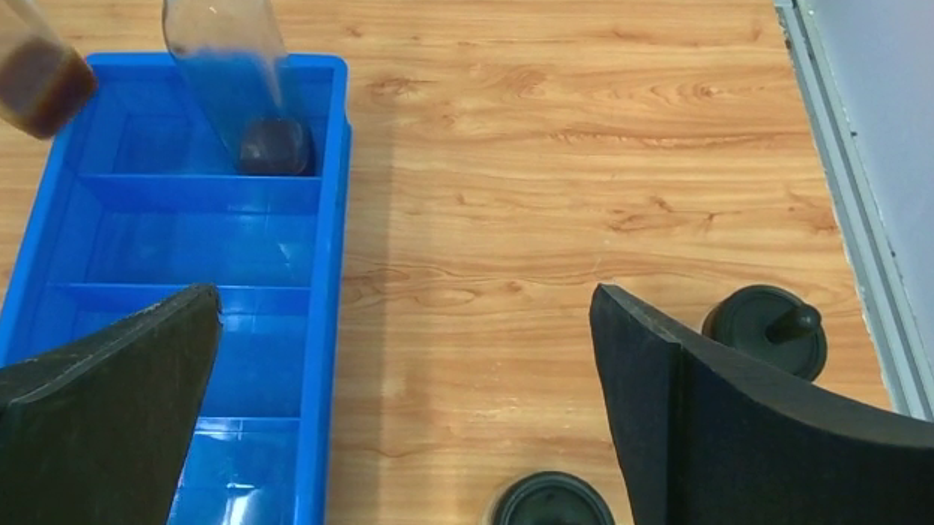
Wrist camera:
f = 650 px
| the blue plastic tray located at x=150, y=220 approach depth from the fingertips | 24 cm |
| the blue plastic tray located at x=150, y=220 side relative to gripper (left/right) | left |
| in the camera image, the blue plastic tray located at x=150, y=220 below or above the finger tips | above |
